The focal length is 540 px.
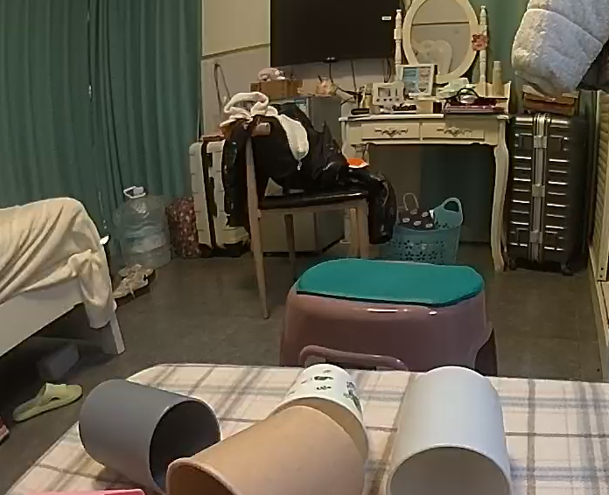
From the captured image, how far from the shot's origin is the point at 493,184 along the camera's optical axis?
8.050ft

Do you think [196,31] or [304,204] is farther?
[196,31]

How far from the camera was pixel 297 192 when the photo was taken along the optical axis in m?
2.00

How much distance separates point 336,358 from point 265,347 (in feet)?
3.41

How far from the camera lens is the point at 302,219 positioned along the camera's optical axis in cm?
279.3

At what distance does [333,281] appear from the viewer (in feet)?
3.00

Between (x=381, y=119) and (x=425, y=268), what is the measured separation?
1.62 meters

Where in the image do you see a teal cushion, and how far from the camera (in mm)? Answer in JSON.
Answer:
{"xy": [390, 282], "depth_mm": 871}

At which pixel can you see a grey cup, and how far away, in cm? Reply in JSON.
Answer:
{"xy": [143, 432], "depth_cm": 33.6}

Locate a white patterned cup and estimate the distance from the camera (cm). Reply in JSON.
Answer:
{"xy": [328, 390], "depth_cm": 34.8}

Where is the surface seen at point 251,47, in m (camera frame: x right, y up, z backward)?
(-0.375, 1.203, -3.100)

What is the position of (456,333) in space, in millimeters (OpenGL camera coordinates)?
(224, -126, -768)

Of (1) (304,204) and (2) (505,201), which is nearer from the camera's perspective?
(1) (304,204)

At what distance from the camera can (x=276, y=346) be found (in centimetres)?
181.4

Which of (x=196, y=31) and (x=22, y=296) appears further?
(x=196, y=31)

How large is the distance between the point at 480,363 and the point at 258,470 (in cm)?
63.6

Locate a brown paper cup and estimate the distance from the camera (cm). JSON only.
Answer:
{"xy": [269, 493], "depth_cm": 24.3}

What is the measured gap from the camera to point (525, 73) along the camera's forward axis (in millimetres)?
865

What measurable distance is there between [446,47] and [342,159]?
40.90 inches

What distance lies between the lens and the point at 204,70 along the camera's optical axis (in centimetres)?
331.1

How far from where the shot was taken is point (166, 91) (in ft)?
11.51
